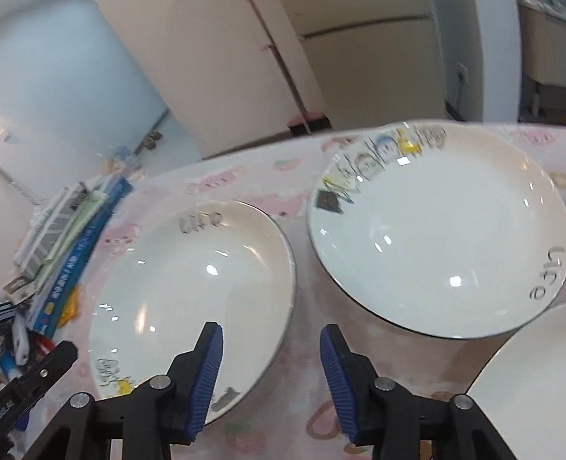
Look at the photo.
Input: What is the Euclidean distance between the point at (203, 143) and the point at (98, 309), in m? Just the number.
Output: 1.706
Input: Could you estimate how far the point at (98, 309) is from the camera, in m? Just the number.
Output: 0.220
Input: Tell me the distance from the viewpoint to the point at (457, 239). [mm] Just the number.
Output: 177
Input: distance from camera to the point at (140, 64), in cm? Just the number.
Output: 126.9
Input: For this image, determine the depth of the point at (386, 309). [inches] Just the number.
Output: 6.0
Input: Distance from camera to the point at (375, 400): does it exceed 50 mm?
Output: Yes
